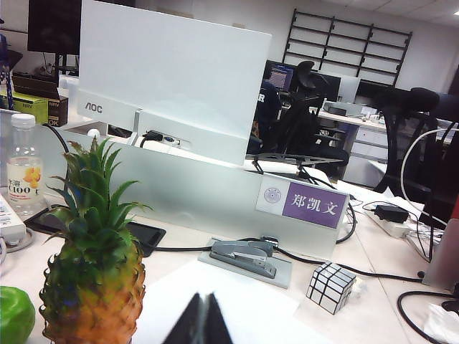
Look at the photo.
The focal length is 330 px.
Q1. Would a 0.3m advance of the TCP along its approach vector fall short of the upright pineapple at (92,283)?
A1. no

Q2. What direction, left or right, puts the gripper in line with the upright pineapple at (92,283)?
A2. left

